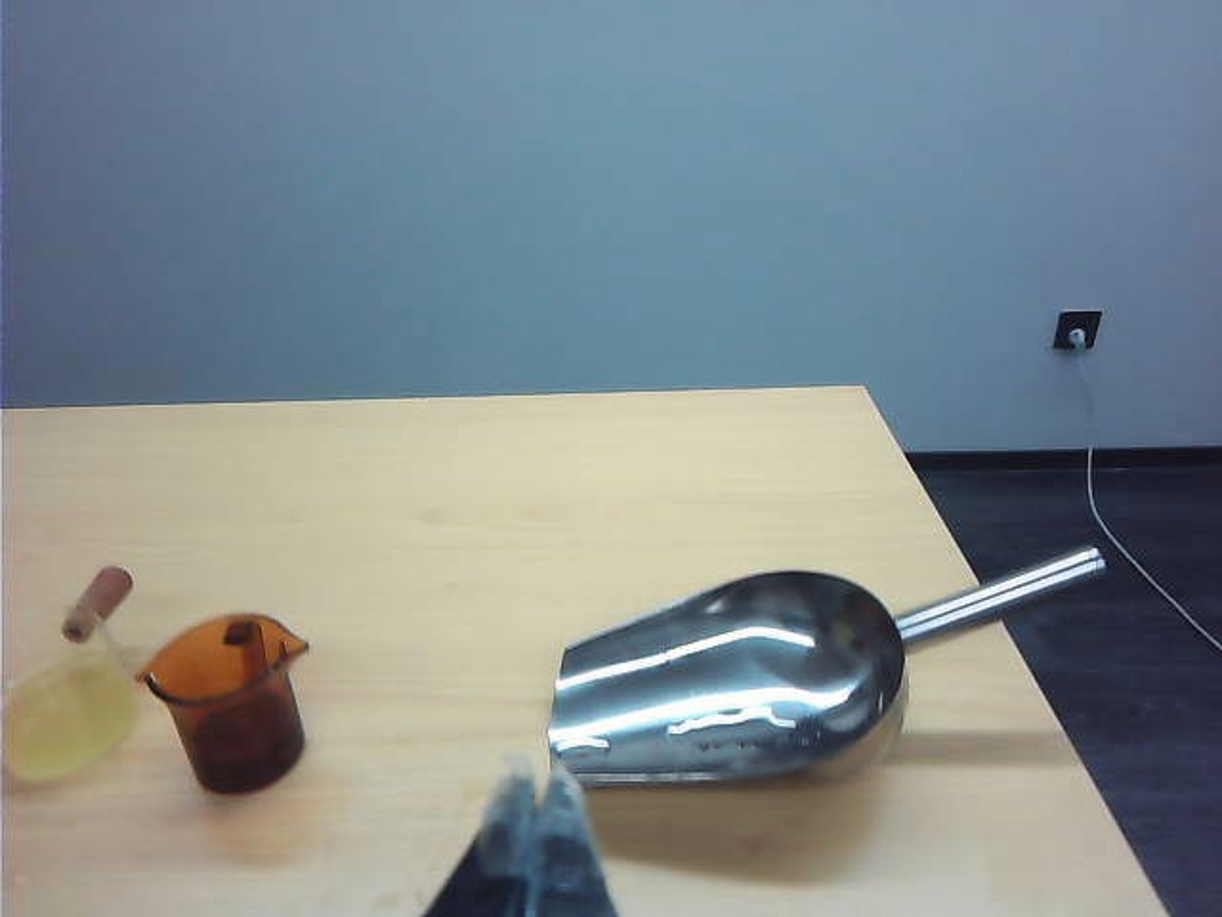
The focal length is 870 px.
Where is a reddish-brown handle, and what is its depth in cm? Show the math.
Pixel: (107, 591)
Opposite edges: (65, 636), (125, 569)
Size in the image = √((125 − 65)² + (636 − 569)²) = 90 px
Actual size ≈ 4.6 cm
Distance from the camera = focal length × actual size ÷ size in the image = 870 × 4.6 ÷ 90 = 44.5 cm
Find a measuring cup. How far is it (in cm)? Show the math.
Pixel: (222, 682)
Opposite edges: (203, 623), (285, 770)
Size in the image = √((285 − 203)² + (770 − 623)²) = 168 px
Actual size ≈ 7.8 cm
Distance from the camera = focal length × actual size ÷ size in the image = 870 × 7.8 ÷ 168 = 40.4 cm
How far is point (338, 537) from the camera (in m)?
0.581
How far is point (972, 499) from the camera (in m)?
2.032
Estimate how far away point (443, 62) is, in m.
1.588
